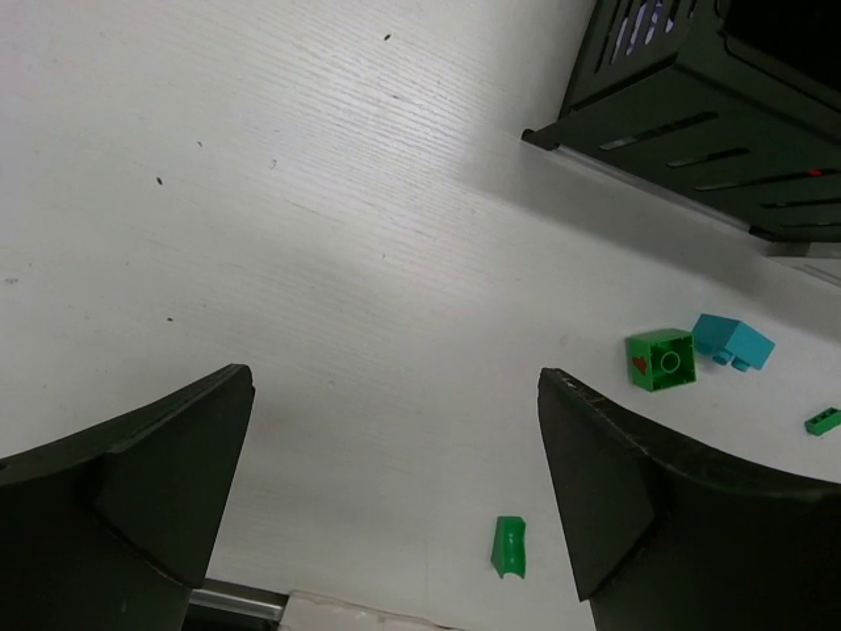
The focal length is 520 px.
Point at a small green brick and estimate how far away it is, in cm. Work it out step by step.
Pixel: (661, 355)
Edges: (628, 364), (694, 356)
Apparent span = sqrt((694 - 628)^2 + (364 - 356)^2) = 66 px
Real span ≈ 3.9 cm
Distance = focal length * real span / apparent span = 520 * 3.9 / 66 = 30.7 cm
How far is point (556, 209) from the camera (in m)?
0.306
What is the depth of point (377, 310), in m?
0.295
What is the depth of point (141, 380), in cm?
27.7
